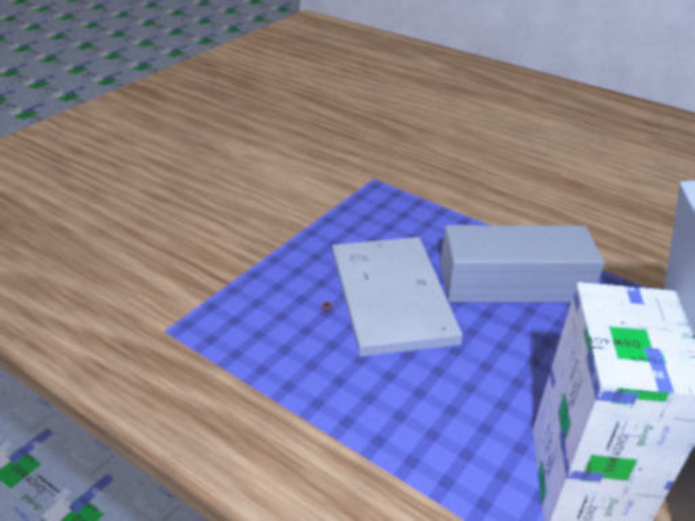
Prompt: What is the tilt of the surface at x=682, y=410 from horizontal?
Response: 90°

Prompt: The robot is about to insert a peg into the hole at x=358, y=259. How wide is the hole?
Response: 0.02 m

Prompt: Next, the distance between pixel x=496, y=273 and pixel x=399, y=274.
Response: 0.10 m

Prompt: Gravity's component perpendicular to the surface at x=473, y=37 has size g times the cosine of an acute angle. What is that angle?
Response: 90°

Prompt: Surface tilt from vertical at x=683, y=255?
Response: 11°

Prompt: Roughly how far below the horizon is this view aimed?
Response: 38°

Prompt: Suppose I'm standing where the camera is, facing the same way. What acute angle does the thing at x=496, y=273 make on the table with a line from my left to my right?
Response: 1°

